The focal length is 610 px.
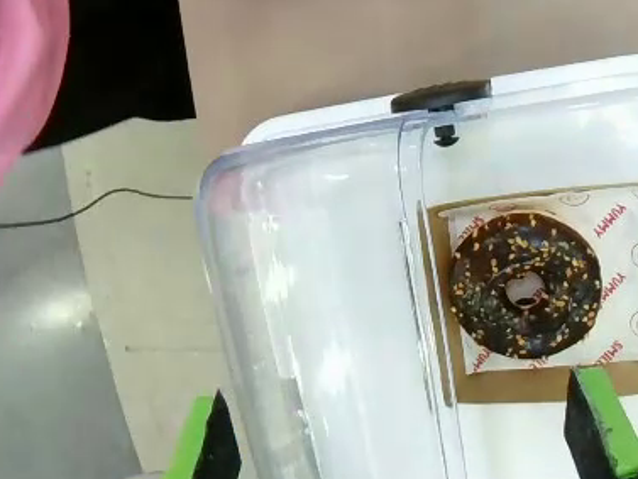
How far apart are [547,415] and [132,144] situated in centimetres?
140.6

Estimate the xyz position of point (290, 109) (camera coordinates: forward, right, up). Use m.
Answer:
(0.417, -0.021, 0.090)

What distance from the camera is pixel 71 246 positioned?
1.782 meters

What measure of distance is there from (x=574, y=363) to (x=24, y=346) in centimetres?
205.3

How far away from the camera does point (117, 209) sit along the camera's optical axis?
1.656 metres

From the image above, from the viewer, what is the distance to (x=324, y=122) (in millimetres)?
384

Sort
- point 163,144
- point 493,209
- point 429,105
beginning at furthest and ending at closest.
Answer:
1. point 163,144
2. point 493,209
3. point 429,105

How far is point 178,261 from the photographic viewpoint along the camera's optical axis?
1.591 meters

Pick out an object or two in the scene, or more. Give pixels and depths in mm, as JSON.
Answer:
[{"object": "chocolate donut", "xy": [527, 288], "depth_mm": 347}]

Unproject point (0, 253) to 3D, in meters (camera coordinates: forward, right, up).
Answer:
(1.933, -1.106, -0.057)

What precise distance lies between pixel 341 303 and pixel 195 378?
132.8 centimetres

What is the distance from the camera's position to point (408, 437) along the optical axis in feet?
1.429

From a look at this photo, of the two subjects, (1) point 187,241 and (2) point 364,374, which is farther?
(1) point 187,241

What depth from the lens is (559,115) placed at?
33.4cm

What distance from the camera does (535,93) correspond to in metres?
0.328

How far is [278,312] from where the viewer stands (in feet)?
1.436

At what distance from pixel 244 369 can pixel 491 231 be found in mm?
191

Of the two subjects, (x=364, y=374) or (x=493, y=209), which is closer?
(x=493, y=209)
